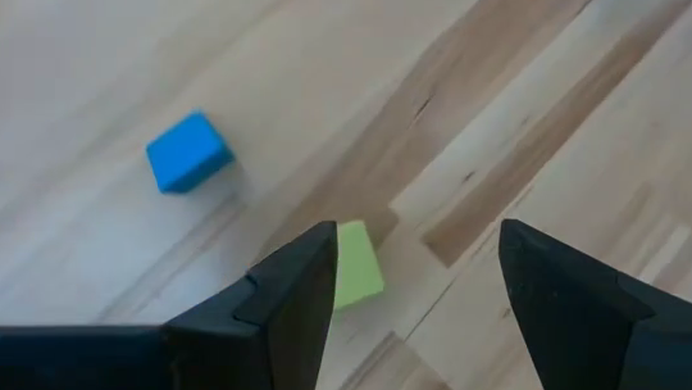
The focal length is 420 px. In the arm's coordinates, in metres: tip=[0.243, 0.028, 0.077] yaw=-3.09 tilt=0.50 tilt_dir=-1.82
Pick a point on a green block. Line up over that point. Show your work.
Green block: pixel (355, 267)
Spot straight below the gripper: (377, 232)
Error right in the image: about -0.012 m
Error up in the image: about -0.013 m
Image right, in the arm's axes = (cos(yaw), sin(yaw)) = (cos(-3.09), sin(-3.09)) = (-0.999, -0.052)
Image up, in the arm's axes = (-sin(yaw), cos(yaw)) = (0.052, -0.999)
Move = error right * image right + error up * image up = -0.012 * (-0.999, -0.052) + (-0.013) * (0.052, -0.999) = (0.011, 0.014) m
Goal = tip + move = (0.243, 0.028) + (0.011, 0.014) = (0.254, 0.042) m
Distance to move = sqrt(0.011^2 + 0.014^2) = 0.018 m
Lined up already (within 0.02 m)? 0.018 < 0.02, so yes
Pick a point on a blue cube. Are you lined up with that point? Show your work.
Blue cube: pixel (189, 152)
Spot straight below the gripper: (377, 232)
Error right in the image: about -0.081 m
Error up in the image: about 0.035 m
Image right, in the arm's axes = (cos(yaw), sin(yaw)) = (cos(-3.09), sin(-3.09)) = (-0.999, -0.052)
Image up, in the arm's axes = (-sin(yaw), cos(yaw)) = (0.052, -0.999)
Move = error right * image right + error up * image up = -0.081 * (-0.999, -0.052) + 0.035 * (0.052, -0.999) = (0.083, -0.031) m
Goal = tip + move = (0.243, 0.028) + (0.083, -0.031) = (0.326, -0.003) m
Distance to move = sqrt(0.083^2 + (-0.031)^2) = 0.089 m
Lined up (within 0.02 m)? 0.089 >= 0.02, so no
